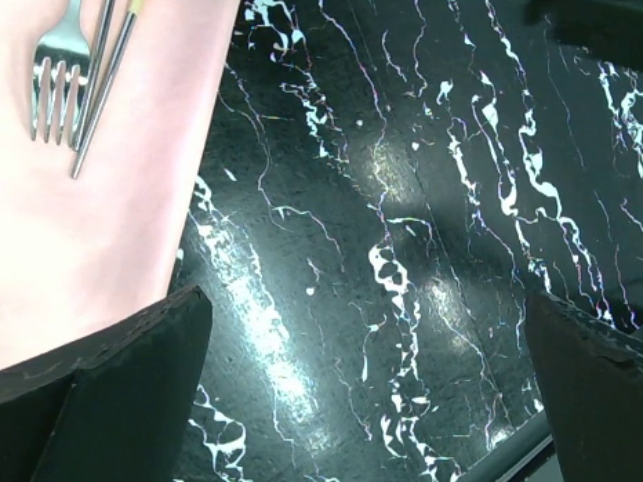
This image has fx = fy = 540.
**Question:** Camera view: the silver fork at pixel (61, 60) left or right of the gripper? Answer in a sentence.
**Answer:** It's left for the silver fork at pixel (61, 60).

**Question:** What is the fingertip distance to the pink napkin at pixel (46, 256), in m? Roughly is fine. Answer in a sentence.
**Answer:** It's 0.24 m.

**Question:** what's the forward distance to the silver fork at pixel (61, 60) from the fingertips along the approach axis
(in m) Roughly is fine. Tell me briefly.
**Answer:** 0.18 m forward.

